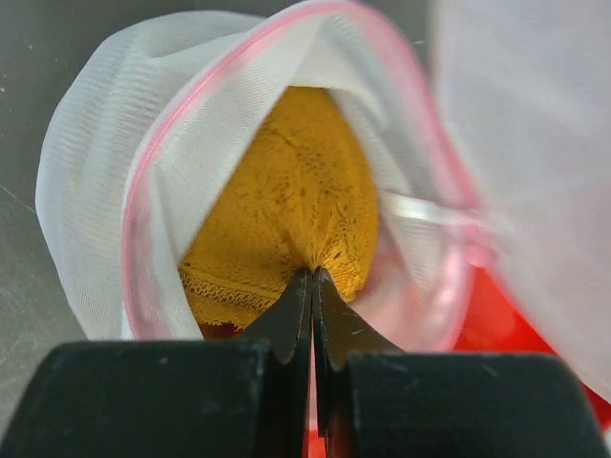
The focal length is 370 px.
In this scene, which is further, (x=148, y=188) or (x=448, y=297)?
(x=448, y=297)

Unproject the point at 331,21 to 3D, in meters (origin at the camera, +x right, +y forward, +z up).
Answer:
(0.008, 0.147, 0.083)

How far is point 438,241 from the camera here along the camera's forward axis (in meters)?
0.19

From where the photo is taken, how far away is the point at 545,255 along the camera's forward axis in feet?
0.93

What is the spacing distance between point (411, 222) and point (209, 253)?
10.2 centimetres

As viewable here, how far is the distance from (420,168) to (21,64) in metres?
0.19

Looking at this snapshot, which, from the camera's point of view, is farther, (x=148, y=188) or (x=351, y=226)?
(x=351, y=226)

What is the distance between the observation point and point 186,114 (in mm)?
129

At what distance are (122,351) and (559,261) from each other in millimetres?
328

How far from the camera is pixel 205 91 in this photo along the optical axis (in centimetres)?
12.9

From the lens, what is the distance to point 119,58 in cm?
14.4

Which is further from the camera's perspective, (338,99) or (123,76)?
(338,99)

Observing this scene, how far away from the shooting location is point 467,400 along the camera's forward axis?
0.03 m

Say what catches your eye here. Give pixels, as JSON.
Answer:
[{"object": "orange lace bra", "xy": [286, 210]}]

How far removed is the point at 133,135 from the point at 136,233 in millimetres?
38

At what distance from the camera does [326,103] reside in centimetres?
16.6

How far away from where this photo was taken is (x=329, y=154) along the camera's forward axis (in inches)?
6.45

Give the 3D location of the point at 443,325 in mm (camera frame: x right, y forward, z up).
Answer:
(68, 191, -49)
